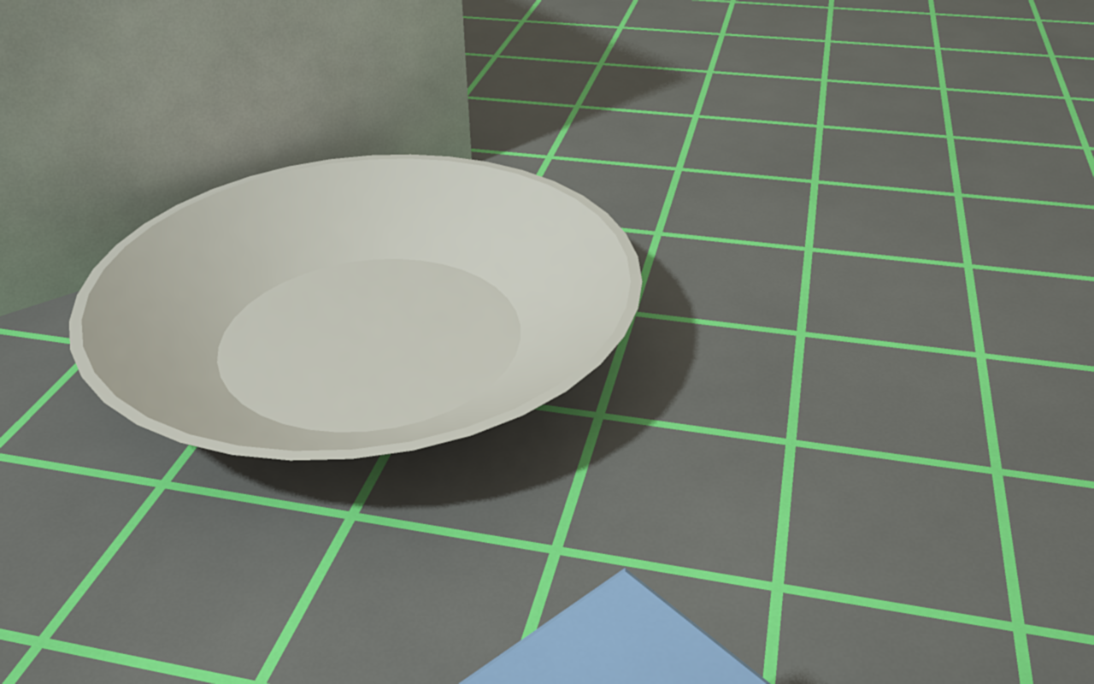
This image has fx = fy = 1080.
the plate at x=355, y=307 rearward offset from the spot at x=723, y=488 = 0.059 m.
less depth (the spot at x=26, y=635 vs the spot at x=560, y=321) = The spot at x=26, y=635.
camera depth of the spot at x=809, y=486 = 0.256 m.
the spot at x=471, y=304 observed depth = 0.315 m.
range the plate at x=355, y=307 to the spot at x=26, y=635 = 0.127 m.
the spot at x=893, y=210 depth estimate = 0.366 m.
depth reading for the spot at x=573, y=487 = 0.257 m.
